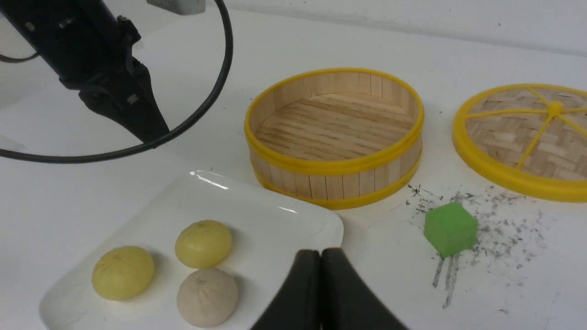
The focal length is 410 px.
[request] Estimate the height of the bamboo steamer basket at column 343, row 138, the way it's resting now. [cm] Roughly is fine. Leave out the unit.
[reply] 7
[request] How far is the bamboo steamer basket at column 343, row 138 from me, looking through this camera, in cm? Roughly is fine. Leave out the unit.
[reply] 52
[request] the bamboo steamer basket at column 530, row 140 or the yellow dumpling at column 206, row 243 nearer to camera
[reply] yellow dumpling
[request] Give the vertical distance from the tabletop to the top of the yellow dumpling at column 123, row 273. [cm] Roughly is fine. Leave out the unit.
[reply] 5
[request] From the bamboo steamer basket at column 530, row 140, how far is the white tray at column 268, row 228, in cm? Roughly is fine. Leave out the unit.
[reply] 31
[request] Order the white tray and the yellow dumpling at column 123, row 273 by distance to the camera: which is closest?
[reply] yellow dumpling
